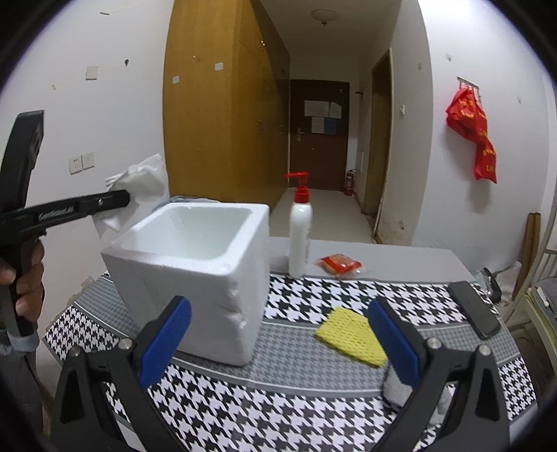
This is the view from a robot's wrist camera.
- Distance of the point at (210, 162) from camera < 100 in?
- yes
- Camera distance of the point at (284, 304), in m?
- Around 0.350 m.
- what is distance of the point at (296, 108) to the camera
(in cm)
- About 323.8 cm.
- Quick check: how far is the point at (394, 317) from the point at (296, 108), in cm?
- ~390.1 cm
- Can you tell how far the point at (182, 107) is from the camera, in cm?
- It's roughly 121.3 cm from the lens.
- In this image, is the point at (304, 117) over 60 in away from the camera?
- yes
